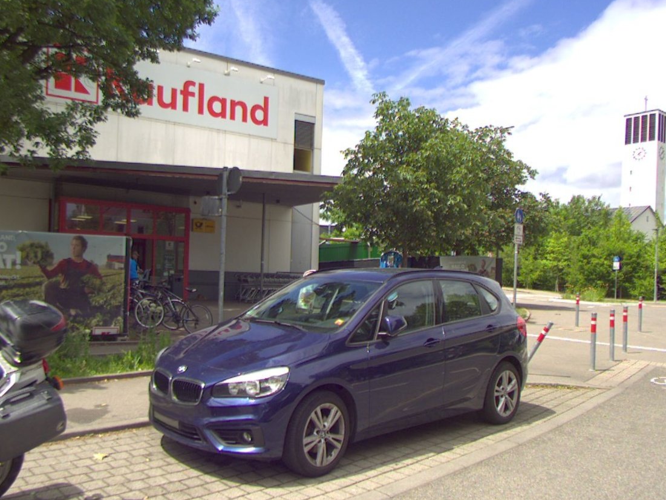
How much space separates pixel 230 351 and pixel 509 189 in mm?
22225

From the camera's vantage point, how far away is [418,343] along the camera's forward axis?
537cm

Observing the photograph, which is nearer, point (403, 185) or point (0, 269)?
point (0, 269)

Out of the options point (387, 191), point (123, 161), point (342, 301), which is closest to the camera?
point (342, 301)

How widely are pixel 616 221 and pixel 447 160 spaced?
132 feet

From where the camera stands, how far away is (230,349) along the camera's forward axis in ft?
15.4

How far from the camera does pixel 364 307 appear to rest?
5154 mm

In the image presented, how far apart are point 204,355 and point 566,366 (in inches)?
293

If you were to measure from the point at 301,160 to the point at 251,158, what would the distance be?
12.1 feet

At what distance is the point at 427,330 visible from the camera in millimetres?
5509

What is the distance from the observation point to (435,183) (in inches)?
753

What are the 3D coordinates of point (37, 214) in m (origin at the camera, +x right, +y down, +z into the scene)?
(-11.17, -1.31, 21.84)

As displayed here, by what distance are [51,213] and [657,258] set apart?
1762 inches

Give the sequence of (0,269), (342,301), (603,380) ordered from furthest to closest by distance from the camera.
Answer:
1. (0,269)
2. (603,380)
3. (342,301)

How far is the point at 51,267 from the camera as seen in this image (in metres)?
10.6

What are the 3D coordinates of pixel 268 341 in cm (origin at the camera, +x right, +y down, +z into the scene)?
(-52, 70, 473)

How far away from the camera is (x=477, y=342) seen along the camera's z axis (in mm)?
5989

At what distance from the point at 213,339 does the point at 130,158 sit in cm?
2085

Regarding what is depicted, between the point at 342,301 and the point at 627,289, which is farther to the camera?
the point at 627,289

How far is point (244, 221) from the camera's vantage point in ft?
88.4

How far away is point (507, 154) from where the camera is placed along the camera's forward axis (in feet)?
86.5

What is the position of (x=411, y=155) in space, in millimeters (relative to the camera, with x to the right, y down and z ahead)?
(2201, -2611, 17805)

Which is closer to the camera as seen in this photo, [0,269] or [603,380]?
[603,380]
